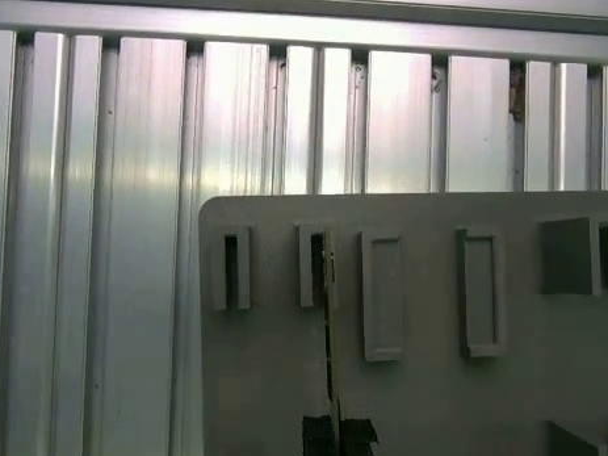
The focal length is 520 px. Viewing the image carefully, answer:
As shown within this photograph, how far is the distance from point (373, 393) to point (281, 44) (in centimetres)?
17.1

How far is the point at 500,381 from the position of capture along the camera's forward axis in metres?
0.240

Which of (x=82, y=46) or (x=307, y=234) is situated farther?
(x=82, y=46)

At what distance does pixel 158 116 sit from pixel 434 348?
0.169 m

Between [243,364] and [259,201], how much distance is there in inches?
2.92

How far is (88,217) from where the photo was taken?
0.798 feet

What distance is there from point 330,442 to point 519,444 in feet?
0.472

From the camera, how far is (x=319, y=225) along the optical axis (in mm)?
224

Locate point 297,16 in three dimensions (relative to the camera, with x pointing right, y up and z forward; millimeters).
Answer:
(-3, 103, 254)

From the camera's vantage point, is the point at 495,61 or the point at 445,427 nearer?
the point at 445,427

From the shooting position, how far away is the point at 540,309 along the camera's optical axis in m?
0.244

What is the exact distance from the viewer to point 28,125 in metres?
0.246

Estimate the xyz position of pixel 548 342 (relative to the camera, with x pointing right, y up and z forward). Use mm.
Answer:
(115, -54, 243)

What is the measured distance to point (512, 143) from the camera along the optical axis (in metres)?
0.262

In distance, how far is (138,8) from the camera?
0.249 m

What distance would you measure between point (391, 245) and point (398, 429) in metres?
0.084

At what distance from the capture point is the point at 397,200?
0.242 m

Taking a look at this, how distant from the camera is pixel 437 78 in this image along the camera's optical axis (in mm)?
258

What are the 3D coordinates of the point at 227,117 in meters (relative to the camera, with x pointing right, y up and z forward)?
(-0.036, 0.053, 0.250)
